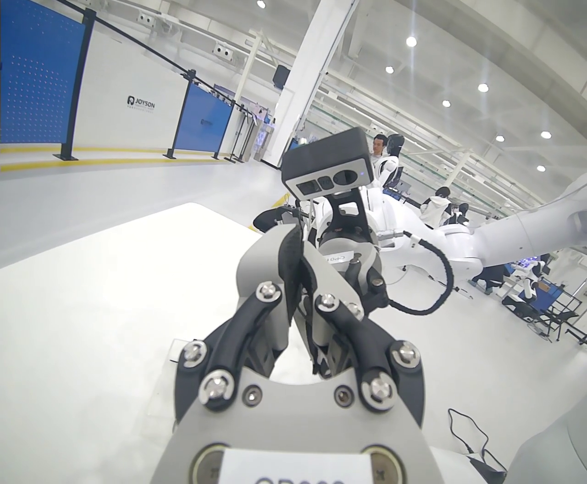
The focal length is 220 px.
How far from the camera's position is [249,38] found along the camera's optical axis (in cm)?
439.8

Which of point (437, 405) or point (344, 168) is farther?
point (437, 405)

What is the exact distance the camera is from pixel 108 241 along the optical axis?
0.406m

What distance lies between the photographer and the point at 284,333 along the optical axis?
0.315 ft

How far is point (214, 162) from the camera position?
158.95 inches

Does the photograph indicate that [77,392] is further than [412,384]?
Yes

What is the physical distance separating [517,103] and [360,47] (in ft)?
11.661

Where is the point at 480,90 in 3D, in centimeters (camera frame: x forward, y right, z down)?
(421.6, 379.1, -317.2)

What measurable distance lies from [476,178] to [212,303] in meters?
6.673

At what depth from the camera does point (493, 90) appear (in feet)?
13.637

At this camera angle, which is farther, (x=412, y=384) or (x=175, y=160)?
(x=175, y=160)

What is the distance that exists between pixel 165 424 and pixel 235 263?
352 mm

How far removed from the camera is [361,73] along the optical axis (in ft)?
16.139

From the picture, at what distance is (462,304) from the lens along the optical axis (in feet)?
9.882

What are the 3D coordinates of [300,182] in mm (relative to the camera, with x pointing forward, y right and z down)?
(162, 2, -45)

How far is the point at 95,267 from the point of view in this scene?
13.68 inches

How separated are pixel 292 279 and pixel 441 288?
389.5cm

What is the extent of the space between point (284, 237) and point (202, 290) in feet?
1.195

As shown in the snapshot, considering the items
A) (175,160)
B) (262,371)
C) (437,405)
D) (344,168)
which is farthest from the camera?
(175,160)

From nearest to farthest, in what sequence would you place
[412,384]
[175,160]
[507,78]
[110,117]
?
[412,384] → [110,117] → [175,160] → [507,78]

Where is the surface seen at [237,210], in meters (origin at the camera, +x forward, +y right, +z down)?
(2.544, -0.706, -0.378)

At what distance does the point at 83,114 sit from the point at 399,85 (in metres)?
5.733

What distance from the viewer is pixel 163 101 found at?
98.18 inches
